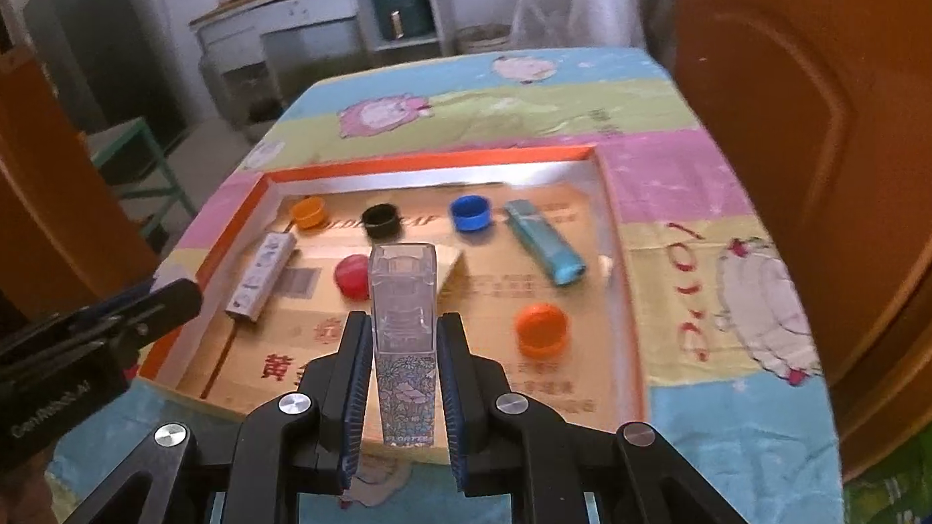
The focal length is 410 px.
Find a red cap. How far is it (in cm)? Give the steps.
Pixel: (353, 270)
Opposite edges: (351, 255), (352, 299)
Apparent span = √((352 - 351)² + (299 - 255)²) = 44 px
True span ≈ 3.0 cm
Depth = focal length · true span / apparent span = 410 · 3.0 / 44 = 28.0 cm
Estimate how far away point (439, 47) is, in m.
1.66
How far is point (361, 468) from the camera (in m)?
0.18
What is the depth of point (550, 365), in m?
0.20
